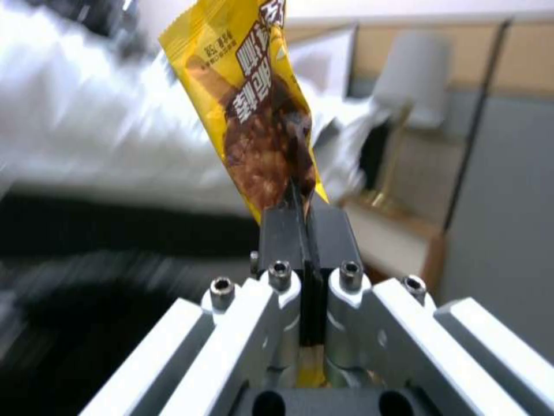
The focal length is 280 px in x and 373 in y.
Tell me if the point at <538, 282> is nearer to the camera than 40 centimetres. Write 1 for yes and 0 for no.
0
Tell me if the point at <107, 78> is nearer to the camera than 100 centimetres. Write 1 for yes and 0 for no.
1
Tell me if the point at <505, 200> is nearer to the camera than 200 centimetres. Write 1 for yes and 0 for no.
1
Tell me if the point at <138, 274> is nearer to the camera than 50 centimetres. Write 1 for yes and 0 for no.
0
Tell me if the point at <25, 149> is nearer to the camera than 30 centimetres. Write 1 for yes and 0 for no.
0
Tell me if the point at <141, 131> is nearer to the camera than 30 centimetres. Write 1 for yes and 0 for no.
0
